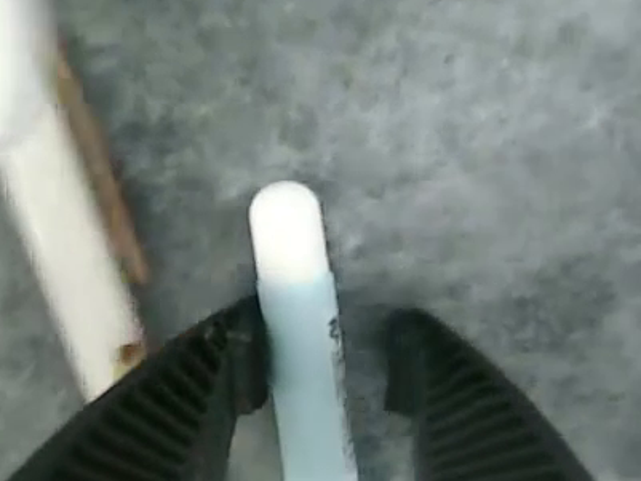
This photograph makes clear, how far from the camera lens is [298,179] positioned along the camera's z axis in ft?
0.374

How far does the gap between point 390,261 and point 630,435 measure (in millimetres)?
52

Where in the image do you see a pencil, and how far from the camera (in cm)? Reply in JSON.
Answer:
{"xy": [99, 190], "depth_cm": 11.2}

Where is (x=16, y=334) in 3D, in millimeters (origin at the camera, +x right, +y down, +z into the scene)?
(-50, 16, 121)

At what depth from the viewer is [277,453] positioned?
0.422 ft

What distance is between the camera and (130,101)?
111 millimetres

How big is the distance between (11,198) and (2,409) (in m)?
0.039

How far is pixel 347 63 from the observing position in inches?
4.28

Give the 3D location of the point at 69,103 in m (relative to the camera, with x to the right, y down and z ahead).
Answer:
(-0.038, -0.021, 0.110)

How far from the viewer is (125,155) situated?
0.114 meters

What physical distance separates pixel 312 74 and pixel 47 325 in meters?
0.060

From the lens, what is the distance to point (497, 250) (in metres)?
0.116

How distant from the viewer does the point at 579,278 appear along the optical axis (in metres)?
0.117

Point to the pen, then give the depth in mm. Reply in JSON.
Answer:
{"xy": [299, 302], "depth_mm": 116}

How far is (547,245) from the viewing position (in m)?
0.115

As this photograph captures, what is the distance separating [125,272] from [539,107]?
70mm
